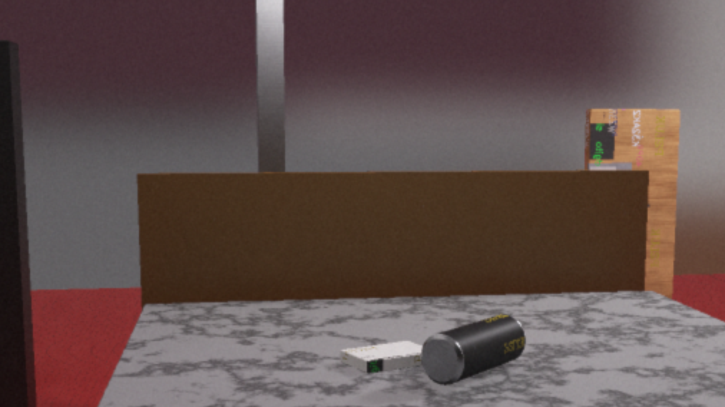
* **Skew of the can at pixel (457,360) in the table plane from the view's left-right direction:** 52 deg
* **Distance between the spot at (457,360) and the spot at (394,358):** 0.10 m
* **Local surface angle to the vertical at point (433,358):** 0 deg
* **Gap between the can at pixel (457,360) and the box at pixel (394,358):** 0.03 m
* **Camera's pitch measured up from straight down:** 85 deg
